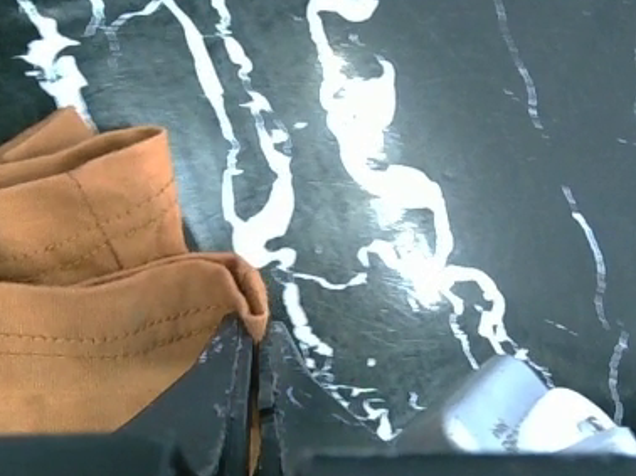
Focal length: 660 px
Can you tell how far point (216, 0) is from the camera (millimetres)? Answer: 169 millimetres, roughly.
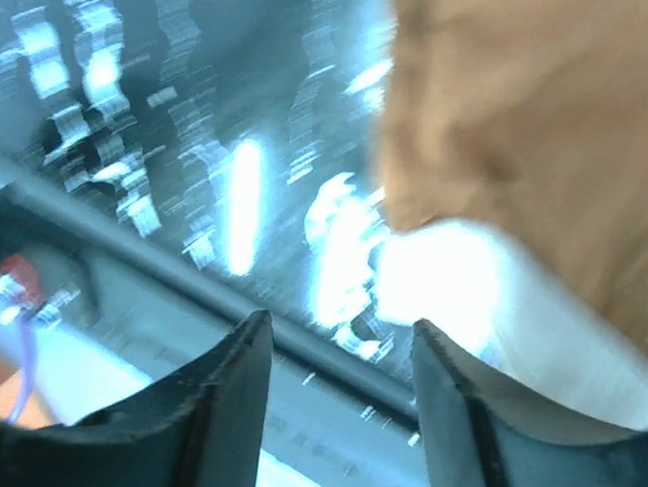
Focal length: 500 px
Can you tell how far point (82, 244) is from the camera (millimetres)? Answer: 290 millimetres, roughly.
